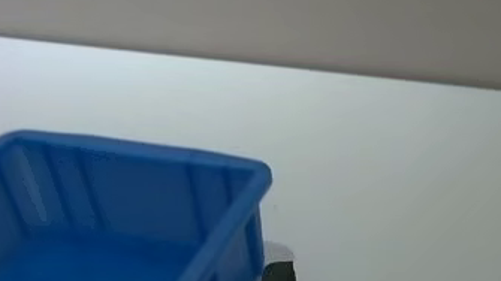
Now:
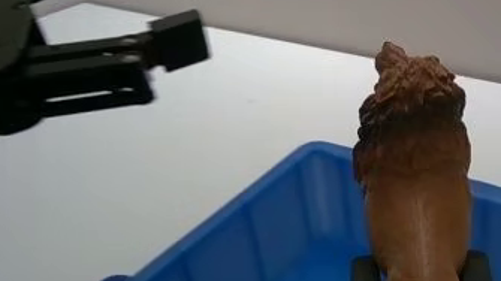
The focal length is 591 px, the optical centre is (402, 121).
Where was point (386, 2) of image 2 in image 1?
out of view
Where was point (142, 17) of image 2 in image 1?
out of view
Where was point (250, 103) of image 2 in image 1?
out of view
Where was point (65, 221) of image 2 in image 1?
out of view
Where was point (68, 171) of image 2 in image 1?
out of view
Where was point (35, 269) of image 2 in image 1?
out of view
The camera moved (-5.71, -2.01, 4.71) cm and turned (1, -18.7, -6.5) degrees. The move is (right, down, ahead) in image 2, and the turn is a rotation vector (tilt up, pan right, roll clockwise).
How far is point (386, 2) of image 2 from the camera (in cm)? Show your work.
In image 1: out of view, so can't triangulate
Estimated depth ≈ 63.4 cm
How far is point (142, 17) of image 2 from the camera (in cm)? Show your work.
In image 1: out of view, so can't triangulate
Estimated depth ≈ 80.9 cm
